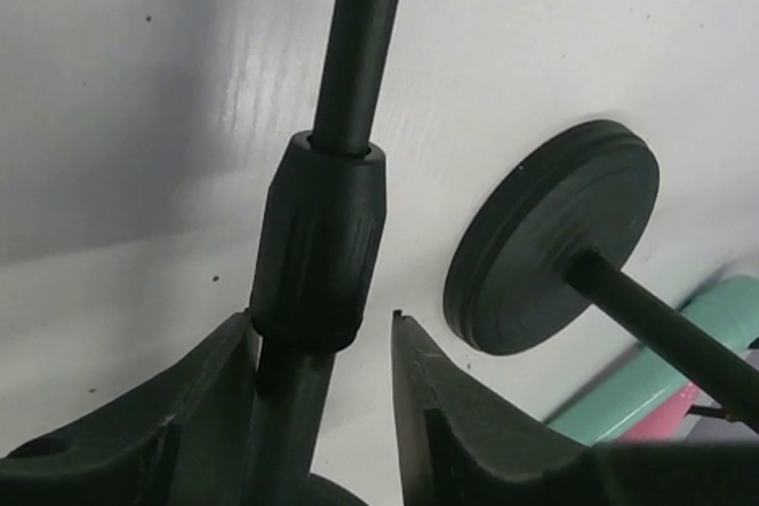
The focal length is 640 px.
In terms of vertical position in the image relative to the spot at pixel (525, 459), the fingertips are further up.
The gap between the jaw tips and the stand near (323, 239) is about 1.6 inches.
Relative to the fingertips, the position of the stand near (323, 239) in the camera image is higher.
